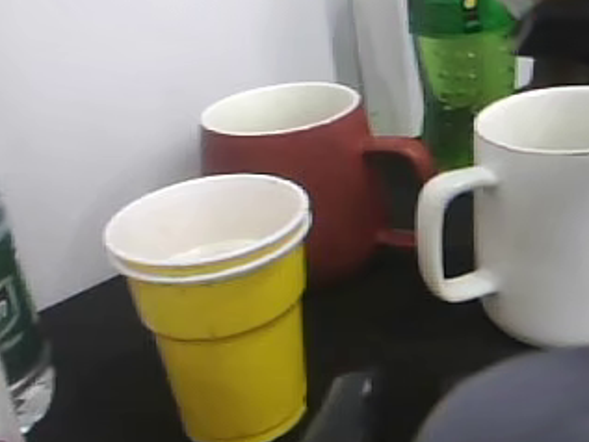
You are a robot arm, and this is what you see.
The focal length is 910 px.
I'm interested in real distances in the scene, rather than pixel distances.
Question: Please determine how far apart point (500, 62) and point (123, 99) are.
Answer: 7.9 inches

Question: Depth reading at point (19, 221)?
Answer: 17.6 inches

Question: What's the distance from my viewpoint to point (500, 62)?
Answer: 19.2 inches

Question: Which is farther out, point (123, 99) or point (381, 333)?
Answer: point (123, 99)

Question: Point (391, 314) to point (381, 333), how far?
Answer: 0.6 inches

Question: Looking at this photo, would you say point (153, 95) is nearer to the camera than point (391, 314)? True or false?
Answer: false

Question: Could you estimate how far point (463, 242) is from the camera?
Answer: 17.4 inches

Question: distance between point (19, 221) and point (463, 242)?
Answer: 8.3 inches

